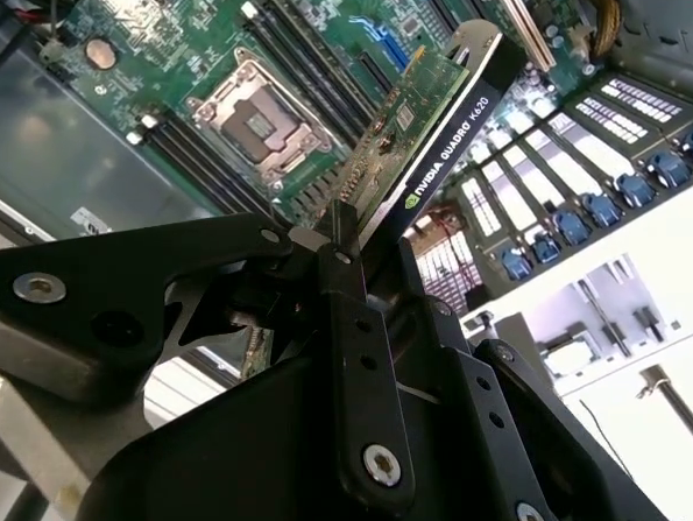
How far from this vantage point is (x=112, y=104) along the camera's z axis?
0.357m

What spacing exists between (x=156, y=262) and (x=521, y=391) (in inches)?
3.16

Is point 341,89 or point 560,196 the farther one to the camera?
point 341,89

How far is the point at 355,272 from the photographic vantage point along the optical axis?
0.115m

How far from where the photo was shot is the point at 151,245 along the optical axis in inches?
3.41

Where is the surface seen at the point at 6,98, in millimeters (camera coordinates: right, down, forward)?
(-220, -105, 294)

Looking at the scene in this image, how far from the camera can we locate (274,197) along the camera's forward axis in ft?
1.323

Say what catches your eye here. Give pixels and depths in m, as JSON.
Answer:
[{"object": "gpu", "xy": [437, 139], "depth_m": 0.123}]

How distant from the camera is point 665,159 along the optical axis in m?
0.259

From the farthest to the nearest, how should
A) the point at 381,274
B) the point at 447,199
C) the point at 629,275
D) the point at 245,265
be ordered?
the point at 629,275
the point at 447,199
the point at 381,274
the point at 245,265

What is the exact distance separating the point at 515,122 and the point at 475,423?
1.108 feet

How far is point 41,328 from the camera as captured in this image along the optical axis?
6.1cm

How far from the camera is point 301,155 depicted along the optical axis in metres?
0.378

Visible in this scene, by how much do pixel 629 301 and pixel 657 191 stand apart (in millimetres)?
264

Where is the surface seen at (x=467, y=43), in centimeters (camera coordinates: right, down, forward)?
(3.4, -6.0, 12.7)

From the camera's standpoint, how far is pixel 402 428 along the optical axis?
0.071 metres

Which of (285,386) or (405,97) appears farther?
(405,97)

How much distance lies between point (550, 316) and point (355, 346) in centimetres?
47.1
